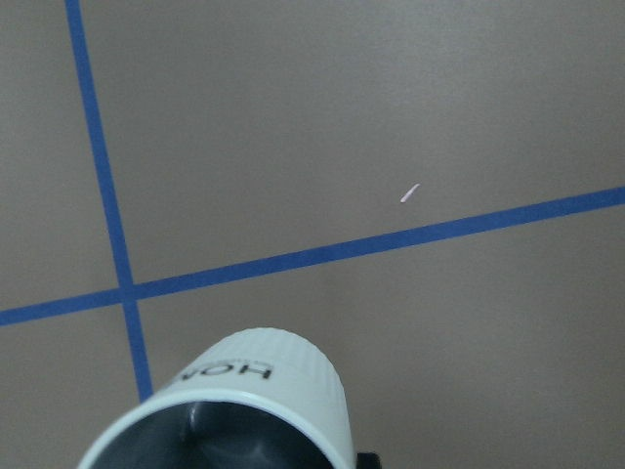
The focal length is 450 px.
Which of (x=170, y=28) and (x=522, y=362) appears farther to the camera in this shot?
(x=170, y=28)

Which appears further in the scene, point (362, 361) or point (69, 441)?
point (69, 441)

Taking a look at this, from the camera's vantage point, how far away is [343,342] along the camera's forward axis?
0.276 metres

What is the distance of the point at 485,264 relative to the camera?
0.877ft

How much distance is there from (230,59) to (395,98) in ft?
0.351

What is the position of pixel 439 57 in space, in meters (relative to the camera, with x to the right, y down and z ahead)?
(0.076, -0.106, 0.273)

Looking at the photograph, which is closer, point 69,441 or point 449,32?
point 449,32

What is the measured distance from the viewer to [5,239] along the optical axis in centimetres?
30.3

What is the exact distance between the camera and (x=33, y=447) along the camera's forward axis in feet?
0.978

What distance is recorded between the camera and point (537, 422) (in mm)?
262

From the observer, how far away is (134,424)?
13.1 cm

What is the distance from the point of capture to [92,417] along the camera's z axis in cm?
29.4

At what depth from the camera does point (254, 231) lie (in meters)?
0.283

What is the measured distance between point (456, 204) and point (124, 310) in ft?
0.721

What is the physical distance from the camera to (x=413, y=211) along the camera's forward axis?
273 millimetres

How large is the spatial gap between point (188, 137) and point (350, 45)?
0.117 meters

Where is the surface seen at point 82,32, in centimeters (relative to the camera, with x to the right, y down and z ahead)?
(-15.4, -13.4, 30.0)

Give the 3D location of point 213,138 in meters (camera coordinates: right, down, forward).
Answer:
(-0.064, -0.060, 0.288)

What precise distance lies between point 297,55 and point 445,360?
0.681 feet

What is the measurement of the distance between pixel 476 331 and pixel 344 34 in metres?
0.197

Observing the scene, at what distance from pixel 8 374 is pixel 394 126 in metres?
0.301
